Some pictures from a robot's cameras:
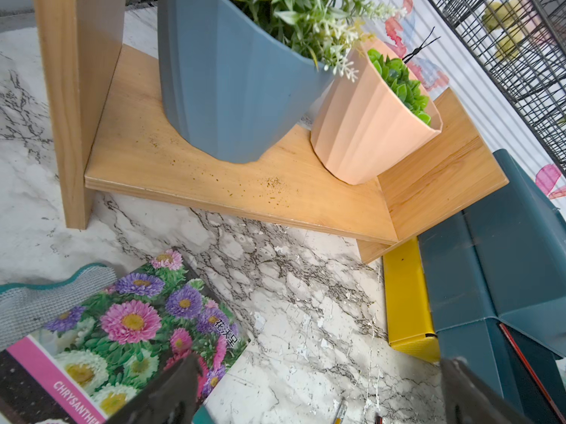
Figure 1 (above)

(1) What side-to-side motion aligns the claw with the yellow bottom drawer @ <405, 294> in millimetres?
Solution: 128 millimeters right
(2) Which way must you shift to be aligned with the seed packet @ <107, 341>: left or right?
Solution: left
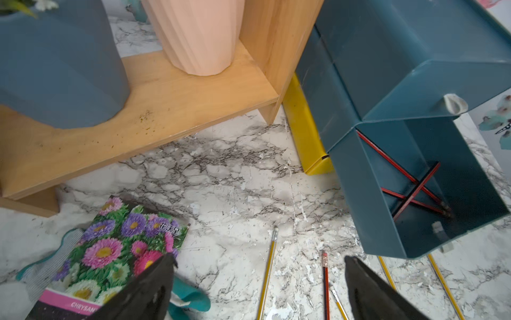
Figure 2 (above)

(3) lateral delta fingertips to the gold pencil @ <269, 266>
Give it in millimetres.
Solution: 17 millimeters right
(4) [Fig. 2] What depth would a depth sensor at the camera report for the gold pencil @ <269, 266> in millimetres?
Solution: 258 millimeters
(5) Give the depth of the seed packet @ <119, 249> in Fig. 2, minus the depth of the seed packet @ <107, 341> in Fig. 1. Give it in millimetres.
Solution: 43 millimeters
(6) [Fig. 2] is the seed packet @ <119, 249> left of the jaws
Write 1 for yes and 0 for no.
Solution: 1
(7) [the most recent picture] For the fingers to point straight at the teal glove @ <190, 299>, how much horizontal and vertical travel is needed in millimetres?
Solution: 81 millimeters left, then 147 millimeters down
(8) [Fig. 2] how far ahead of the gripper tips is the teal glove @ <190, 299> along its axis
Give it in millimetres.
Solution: 62 millimeters
